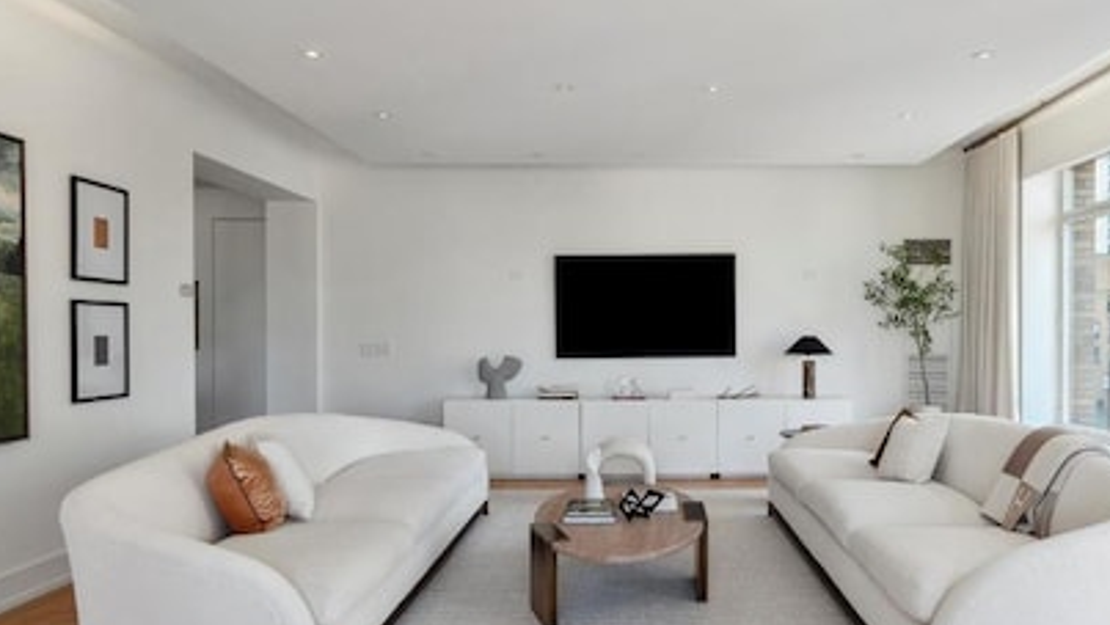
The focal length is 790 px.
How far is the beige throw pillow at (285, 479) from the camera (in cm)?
344.6
